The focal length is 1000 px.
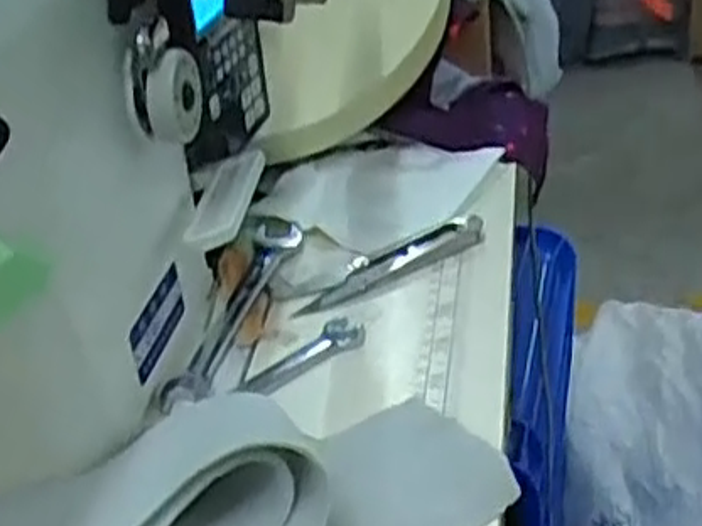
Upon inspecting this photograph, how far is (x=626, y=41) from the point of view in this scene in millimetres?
1696

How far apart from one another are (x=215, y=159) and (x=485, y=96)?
0.21 metres

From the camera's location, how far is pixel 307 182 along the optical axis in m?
0.57

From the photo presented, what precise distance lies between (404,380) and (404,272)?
0.07 meters

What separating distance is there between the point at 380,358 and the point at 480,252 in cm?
9.5

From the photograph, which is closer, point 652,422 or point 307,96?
point 307,96

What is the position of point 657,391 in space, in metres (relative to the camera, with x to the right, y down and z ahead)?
(0.309, 0.130, 1.001)

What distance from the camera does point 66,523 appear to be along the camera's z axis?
0.42 metres

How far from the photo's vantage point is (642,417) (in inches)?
39.35

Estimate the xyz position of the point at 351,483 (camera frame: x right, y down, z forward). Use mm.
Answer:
(0, 89, 404)

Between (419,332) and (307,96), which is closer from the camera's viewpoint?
(419,332)

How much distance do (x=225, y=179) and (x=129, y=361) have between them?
0.10 meters

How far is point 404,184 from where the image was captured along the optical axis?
1.876 ft

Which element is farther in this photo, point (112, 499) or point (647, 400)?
point (647, 400)

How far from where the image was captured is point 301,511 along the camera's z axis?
35.7 cm

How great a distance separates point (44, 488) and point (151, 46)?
0.614 feet

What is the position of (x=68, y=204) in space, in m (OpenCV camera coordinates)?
(-0.110, -0.023, 0.394)

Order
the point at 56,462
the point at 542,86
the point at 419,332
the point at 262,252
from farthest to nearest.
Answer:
the point at 542,86
the point at 262,252
the point at 419,332
the point at 56,462

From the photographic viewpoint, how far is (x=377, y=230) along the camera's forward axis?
1.772ft

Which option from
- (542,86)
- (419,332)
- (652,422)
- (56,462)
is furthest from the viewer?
(652,422)

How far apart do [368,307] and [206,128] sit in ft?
0.39

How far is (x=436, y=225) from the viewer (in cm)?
54.4

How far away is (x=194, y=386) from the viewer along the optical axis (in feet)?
1.50
